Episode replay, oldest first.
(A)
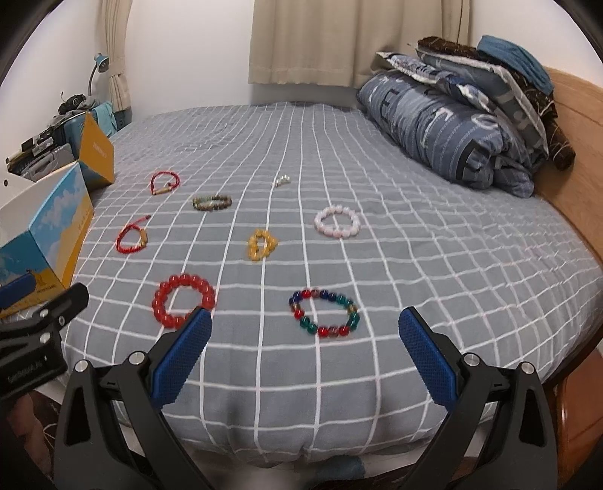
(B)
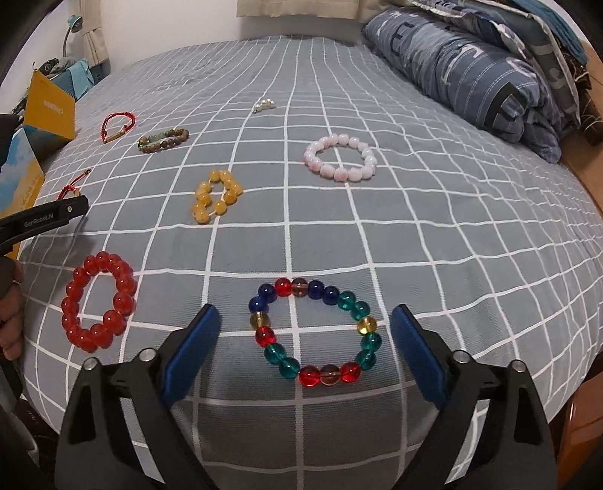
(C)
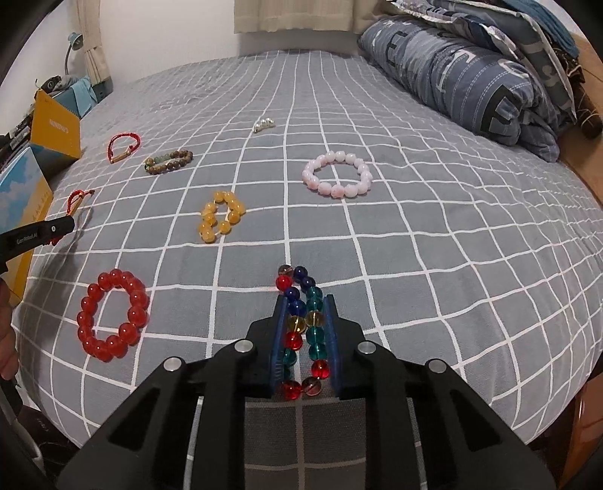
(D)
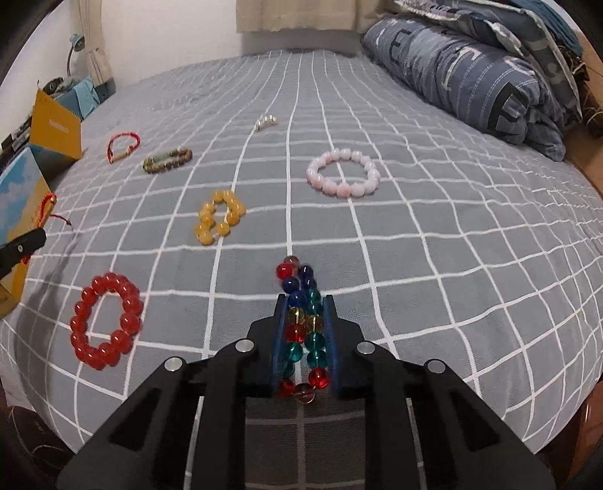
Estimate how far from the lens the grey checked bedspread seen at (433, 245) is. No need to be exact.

6 inches

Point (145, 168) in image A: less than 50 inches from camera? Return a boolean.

true

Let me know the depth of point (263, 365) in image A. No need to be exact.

7 inches

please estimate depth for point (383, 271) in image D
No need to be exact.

6 inches

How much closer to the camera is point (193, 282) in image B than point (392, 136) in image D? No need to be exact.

6 inches

